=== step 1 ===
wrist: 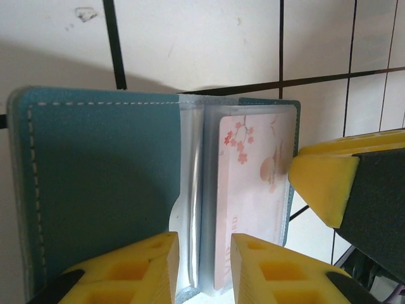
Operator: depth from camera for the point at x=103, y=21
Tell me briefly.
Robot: The depth is 0.083 m.
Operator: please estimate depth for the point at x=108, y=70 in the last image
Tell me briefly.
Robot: It's about 0.087 m away.
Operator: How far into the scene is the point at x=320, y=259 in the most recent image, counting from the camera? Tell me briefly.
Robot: 0.244 m.
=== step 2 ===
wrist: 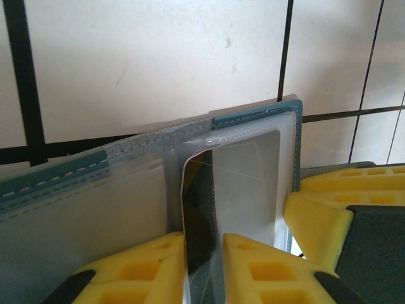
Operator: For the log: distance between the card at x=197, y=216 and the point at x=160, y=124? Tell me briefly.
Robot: Around 0.037 m.
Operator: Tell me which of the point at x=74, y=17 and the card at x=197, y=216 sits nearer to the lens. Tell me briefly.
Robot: Looks like the point at x=74, y=17.
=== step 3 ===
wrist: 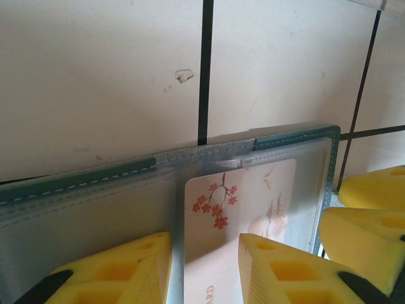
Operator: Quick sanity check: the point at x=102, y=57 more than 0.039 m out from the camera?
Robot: yes
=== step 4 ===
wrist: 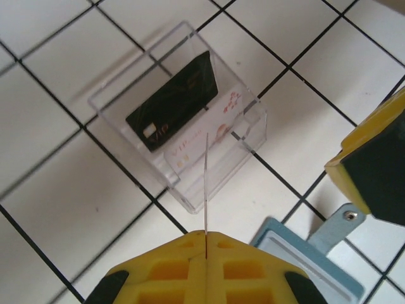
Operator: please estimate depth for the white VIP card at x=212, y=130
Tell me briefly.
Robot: 0.214 m.
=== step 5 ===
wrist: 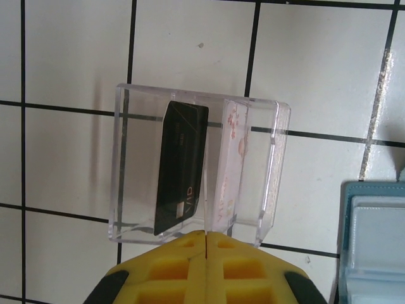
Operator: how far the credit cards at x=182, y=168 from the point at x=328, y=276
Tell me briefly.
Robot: Around 0.163 m.
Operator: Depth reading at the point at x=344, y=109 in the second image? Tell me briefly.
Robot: It's about 0.165 m away.
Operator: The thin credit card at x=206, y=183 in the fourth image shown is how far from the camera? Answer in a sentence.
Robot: The camera is 0.236 m from the thin credit card at x=206, y=183 in the fourth image shown.
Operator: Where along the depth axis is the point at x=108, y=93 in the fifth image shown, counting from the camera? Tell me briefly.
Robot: 0.217 m from the camera.
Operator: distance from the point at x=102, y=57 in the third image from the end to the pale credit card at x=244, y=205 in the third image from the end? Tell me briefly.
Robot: Approximately 0.079 m.
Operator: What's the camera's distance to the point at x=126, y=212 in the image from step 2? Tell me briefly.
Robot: 0.077 m, roughly.
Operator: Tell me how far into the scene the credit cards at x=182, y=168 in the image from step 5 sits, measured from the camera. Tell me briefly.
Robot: Estimated at 0.172 m.
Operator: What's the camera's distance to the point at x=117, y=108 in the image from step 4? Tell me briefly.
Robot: I'd estimate 0.248 m.
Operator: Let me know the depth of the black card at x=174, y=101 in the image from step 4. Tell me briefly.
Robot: Maybe 0.203 m.
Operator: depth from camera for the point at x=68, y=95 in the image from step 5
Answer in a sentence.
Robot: The point at x=68, y=95 in the image from step 5 sits about 0.221 m away.
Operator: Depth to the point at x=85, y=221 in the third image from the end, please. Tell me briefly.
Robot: Somewhere near 0.079 m.
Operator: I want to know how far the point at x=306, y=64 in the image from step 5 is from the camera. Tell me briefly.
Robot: It's roughly 0.195 m from the lens.
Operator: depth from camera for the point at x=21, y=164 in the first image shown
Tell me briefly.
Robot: Maybe 0.061 m.
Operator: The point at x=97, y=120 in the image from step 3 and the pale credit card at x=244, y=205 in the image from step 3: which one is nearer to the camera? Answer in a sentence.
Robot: The point at x=97, y=120 in the image from step 3 is the nearer one.
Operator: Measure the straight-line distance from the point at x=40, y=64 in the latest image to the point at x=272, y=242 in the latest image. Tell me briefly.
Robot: Roughly 0.258 m in a straight line.
